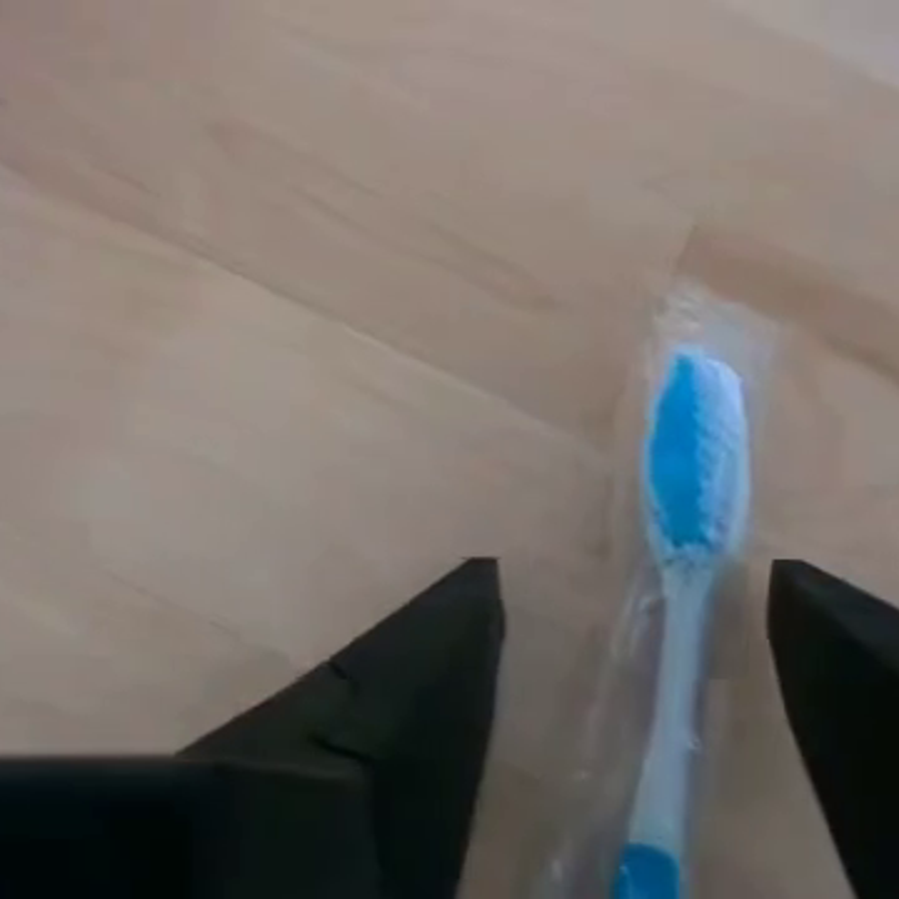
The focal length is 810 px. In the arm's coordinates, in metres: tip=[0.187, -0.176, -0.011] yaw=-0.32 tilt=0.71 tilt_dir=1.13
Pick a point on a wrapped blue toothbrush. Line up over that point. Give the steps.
Wrapped blue toothbrush: at (687, 488)
Spot straight below the gripper: (631, 590)
Offset right in the picture ≈ 0.006 m
Offset up in the picture ≈ 0.013 m
Picture right, in the arm's axes = (cos(yaw), sin(yaw)) = (cos(-0.32), sin(-0.32)) = (0.949, -0.315)
Picture up, in the arm's axes = (-sin(yaw), cos(yaw)) = (0.315, 0.949)
Move = offset right × picture right + offset up × picture up = 0.006 × (0.949, -0.315) + 0.013 × (0.315, 0.949) = (0.010, 0.010) m
Target = tip + move = (0.187, -0.176) + (0.010, 0.010) = (0.197, -0.166) m
Distance to move = √(0.010² + 0.010²) = 0.014 m
Lined up before the move (within 0.02 m)? 0.014 < 0.02, so yes
